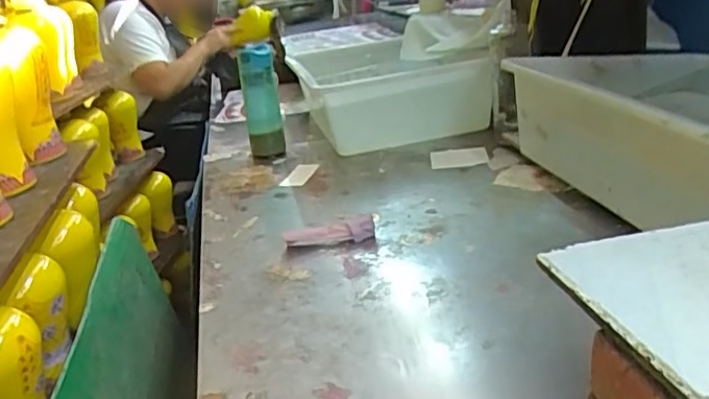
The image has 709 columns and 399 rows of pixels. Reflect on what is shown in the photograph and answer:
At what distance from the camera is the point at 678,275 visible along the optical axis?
0.43 meters

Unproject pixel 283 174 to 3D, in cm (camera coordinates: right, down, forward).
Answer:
(-11.9, -4.1, 101.1)

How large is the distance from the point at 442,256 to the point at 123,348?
39.7 cm

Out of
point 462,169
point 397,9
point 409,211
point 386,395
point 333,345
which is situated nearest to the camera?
point 386,395

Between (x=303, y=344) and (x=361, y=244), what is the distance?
0.20m

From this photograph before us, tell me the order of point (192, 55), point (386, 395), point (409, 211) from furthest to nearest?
point (192, 55) → point (409, 211) → point (386, 395)

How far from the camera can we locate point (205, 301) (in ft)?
2.33

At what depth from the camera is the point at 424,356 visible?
57.6 cm

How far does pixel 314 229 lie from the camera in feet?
2.61

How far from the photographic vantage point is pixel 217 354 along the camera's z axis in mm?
603

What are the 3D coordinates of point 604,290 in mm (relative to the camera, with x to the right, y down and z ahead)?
(176, 64, 428)

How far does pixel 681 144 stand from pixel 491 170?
375 mm

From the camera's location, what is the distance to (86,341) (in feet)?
2.09

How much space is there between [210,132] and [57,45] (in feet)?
1.07

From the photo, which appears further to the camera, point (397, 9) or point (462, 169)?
point (397, 9)

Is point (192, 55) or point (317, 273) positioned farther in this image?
point (192, 55)

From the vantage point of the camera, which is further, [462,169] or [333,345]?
[462,169]

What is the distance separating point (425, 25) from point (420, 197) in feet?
0.89

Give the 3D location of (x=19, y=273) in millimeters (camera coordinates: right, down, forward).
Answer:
(-351, 77, 636)

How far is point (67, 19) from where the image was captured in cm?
108.7

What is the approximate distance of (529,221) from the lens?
775 millimetres

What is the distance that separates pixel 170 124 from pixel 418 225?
0.82m

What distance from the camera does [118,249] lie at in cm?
85.5
